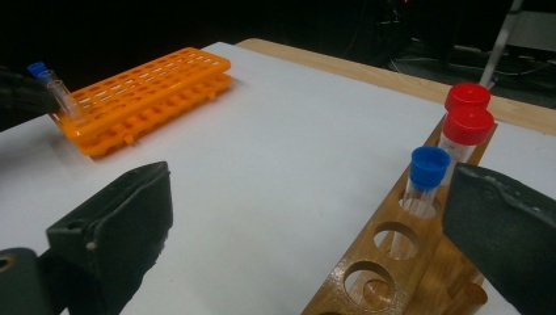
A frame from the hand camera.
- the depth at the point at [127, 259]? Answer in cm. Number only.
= 6.5
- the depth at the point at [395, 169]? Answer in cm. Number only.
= 29.9
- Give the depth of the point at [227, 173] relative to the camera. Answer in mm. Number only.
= 321
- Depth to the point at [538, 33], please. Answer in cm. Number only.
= 125.8
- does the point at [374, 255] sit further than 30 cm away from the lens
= no
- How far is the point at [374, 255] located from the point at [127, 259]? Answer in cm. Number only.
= 11.5
